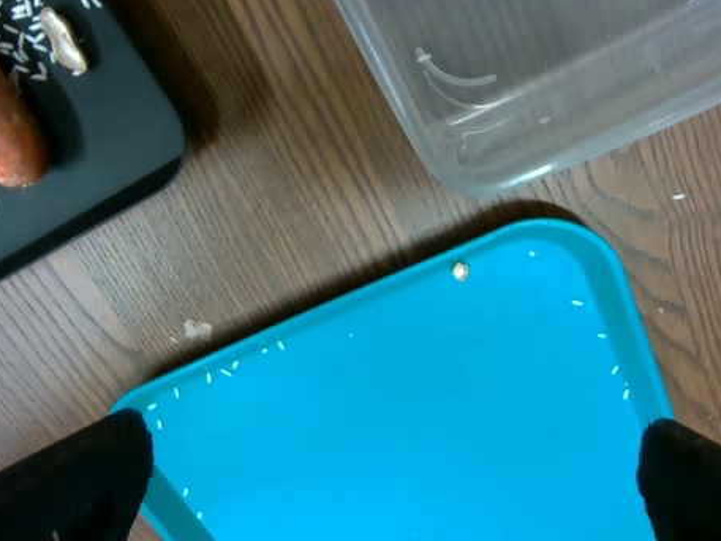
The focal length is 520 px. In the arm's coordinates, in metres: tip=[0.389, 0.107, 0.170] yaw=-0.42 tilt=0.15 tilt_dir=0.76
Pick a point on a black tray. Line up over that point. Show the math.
Black tray: pixel (105, 113)
Spot straight below the gripper: (378, 215)
Error right in the image ~ -0.129 m
Error up in the image ~ 0.050 m
Image right, in the arm's axes = (cos(yaw), sin(yaw)) = (cos(-0.42), sin(-0.42)) = (0.913, -0.408)
Image up, in the arm's axes = (-sin(yaw), cos(yaw)) = (0.408, 0.913)
Move = error right * image right + error up * image up = -0.129 * (0.913, -0.408) + 0.050 * (0.408, 0.913) = (-0.097, 0.098) m
Goal = tip + move = (0.389, 0.107) + (-0.097, 0.098) = (0.292, 0.205) m
Distance to move = sqrt((-0.097)**2 + 0.098**2) = 0.138 m
Lined up before the move (within 0.02 m)? 0.138 >= 0.02, so no
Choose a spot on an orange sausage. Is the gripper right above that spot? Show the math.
Orange sausage: pixel (0, 128)
Spot straight below the gripper: (378, 215)
Error right in the image ~ -0.162 m
Error up in the image ~ 0.045 m
Image right, in the arm's axes = (cos(yaw), sin(yaw)) = (cos(-0.42), sin(-0.42)) = (0.913, -0.408)
Image up, in the arm's axes = (-sin(yaw), cos(yaw)) = (0.408, 0.913)
Move = error right * image right + error up * image up = -0.162 * (0.913, -0.408) + 0.045 * (0.408, 0.913) = (-0.130, 0.107) m
Goal = tip + move = (0.389, 0.107) + (-0.130, 0.107) = (0.259, 0.214) m
Distance to move = sqrt((-0.130)**2 + 0.107**2) = 0.168 m
Lined up (within 0.02 m)? 0.168 >= 0.02, so no
